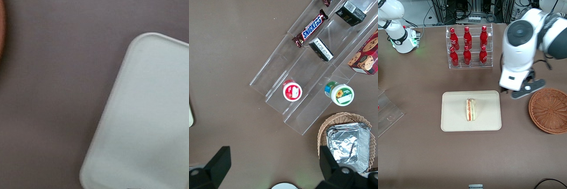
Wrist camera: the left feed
spatial distance the spot at pixel [71, 142] to the tray at [156, 115] - 14 centimeters
distance from the spot at pixel [128, 44] to the spot at pixel [80, 45] - 7 centimeters
the tray at [156, 115] camera distance - 52 centimeters
lens-to-spot at pixel [80, 45] distance - 51 centimeters
